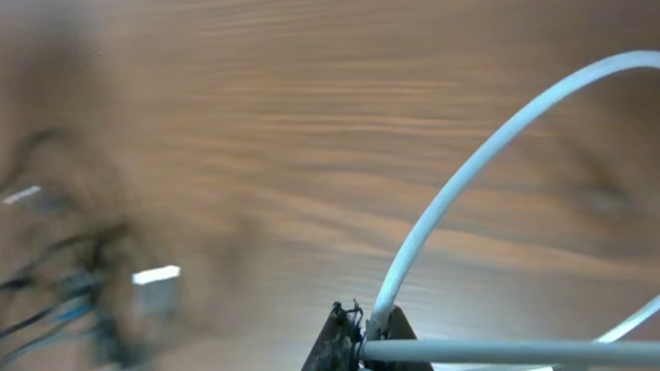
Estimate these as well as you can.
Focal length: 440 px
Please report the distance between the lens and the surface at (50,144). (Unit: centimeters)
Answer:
Close to 43.0 centimeters.
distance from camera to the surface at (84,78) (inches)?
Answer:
It's 16.5 inches away.
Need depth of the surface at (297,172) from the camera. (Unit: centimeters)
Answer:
Roughly 30.8 centimeters.
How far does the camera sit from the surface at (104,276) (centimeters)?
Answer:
Maybe 38.1 centimeters.
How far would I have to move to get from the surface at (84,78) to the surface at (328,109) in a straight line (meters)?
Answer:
Best guess: 0.260 meters.
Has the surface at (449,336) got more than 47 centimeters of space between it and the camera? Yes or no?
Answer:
No
